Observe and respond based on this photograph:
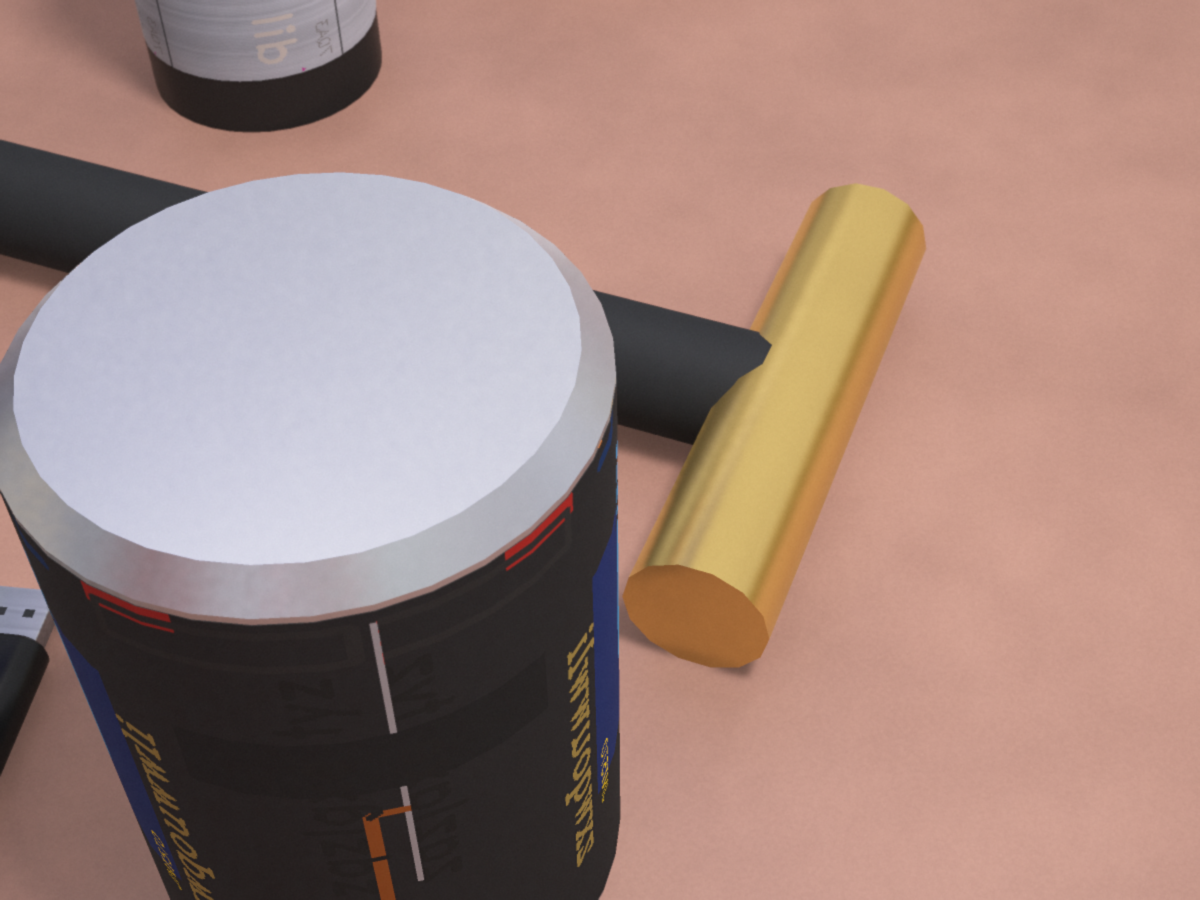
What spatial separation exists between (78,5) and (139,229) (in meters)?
0.268

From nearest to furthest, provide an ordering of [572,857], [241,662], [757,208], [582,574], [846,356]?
[241,662]
[582,574]
[572,857]
[846,356]
[757,208]

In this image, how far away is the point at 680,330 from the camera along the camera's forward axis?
1.049 feet

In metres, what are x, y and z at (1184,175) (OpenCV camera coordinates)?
(0.138, -0.065, 0.391)

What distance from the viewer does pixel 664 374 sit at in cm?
31.7

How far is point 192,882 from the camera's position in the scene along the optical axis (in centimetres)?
22.8

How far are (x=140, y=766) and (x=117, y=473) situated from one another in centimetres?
4.6

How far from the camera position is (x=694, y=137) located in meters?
0.404

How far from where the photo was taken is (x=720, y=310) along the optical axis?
36.1 centimetres

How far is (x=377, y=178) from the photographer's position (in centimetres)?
21.7

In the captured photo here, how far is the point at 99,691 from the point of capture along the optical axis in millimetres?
200

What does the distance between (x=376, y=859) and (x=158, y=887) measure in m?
0.075

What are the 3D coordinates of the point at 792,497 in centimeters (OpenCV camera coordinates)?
(3.4, 0.8, 29.4)

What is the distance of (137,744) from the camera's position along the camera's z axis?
203mm

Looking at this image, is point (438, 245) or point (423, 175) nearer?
point (438, 245)

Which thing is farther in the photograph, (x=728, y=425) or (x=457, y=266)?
(x=728, y=425)

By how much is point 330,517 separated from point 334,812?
44mm
